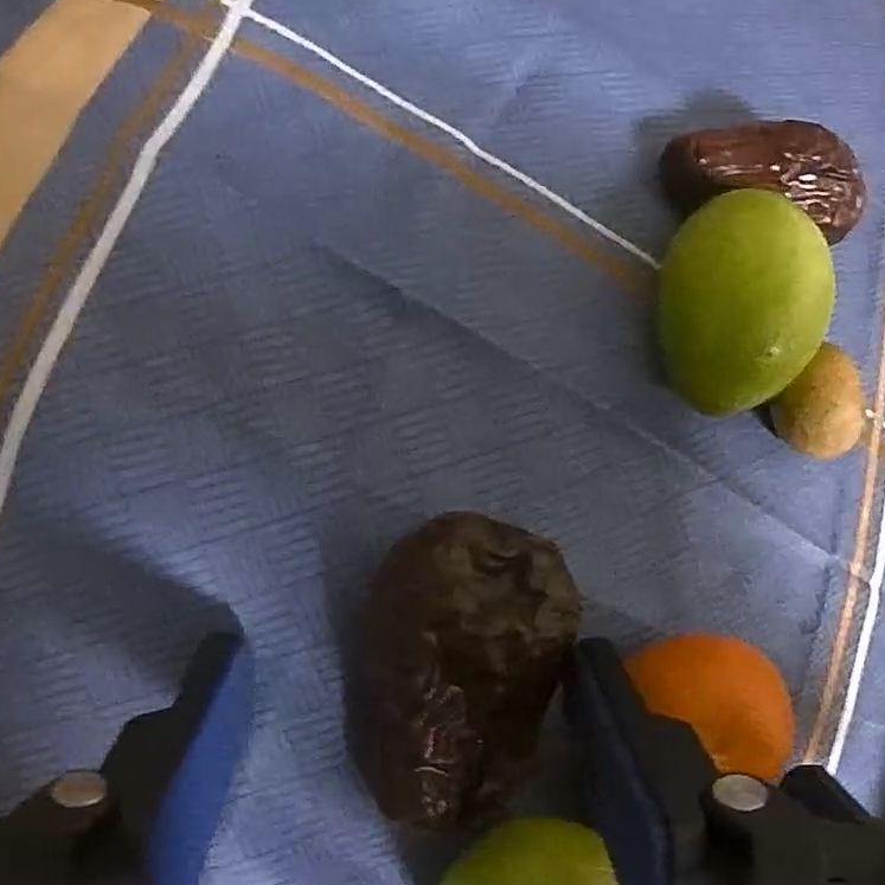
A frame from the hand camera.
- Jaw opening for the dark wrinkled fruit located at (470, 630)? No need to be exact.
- Maybe 3 cm.
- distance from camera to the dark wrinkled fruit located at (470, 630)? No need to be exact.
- Roughly 11 cm.
